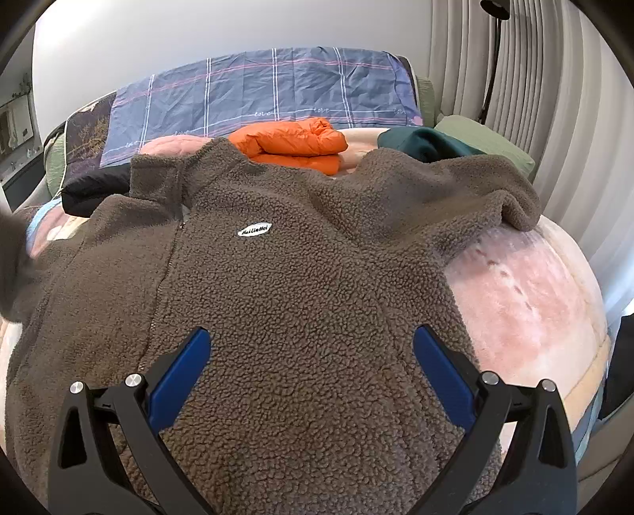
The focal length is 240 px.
Q: Which one is more in the foreground, the point at [179, 119] or the point at [174, 443]? Tell me briefly.
A: Closer: the point at [174, 443]
Q: closer one? the point at [113, 172] / the point at [169, 265]
Tell me briefly.
A: The nearer one is the point at [169, 265].
Q: Is the point at [306, 363] less than 300 mm from the camera?
A: Yes
